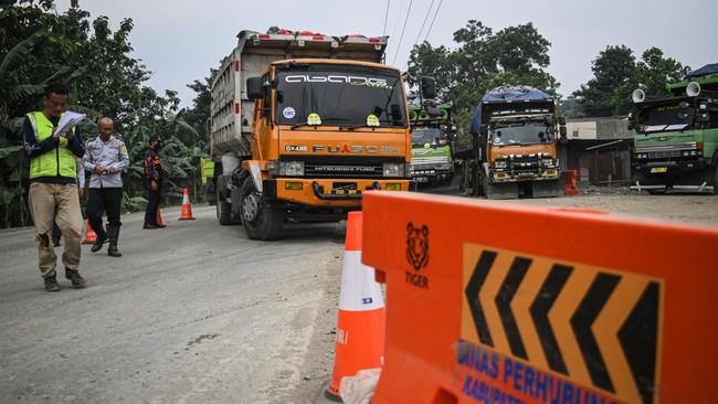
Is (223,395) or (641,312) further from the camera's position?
(223,395)

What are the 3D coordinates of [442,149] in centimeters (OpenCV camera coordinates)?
(312, -196, 2259)

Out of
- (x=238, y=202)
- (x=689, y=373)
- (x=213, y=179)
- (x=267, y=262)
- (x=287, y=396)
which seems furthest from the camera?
(x=213, y=179)

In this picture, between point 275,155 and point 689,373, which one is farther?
point 275,155

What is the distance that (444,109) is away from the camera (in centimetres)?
2450

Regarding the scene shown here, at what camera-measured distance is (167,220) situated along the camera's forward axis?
627 inches

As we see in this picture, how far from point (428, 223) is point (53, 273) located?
5.31 m

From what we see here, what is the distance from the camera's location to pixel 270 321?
484cm

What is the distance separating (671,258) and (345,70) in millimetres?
8232

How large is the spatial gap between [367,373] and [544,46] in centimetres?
7179

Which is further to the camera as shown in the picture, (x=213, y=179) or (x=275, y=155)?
(x=213, y=179)

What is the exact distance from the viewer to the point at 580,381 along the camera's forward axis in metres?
1.63

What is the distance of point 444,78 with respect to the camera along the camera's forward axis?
6912cm

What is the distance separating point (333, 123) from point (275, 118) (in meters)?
0.86

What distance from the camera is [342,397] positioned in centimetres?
280

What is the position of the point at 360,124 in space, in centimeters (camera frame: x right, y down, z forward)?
(3, -118, 916)

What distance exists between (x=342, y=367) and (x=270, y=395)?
1.61ft

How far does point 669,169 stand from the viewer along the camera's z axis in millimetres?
18906

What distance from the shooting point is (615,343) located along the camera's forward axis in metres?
1.53

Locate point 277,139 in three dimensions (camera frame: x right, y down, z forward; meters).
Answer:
(-1.18, -0.91, 8.78)

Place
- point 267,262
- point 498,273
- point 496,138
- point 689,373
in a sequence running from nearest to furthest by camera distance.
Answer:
point 689,373, point 498,273, point 267,262, point 496,138

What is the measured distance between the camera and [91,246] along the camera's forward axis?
1009cm

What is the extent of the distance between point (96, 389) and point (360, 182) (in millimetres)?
5919
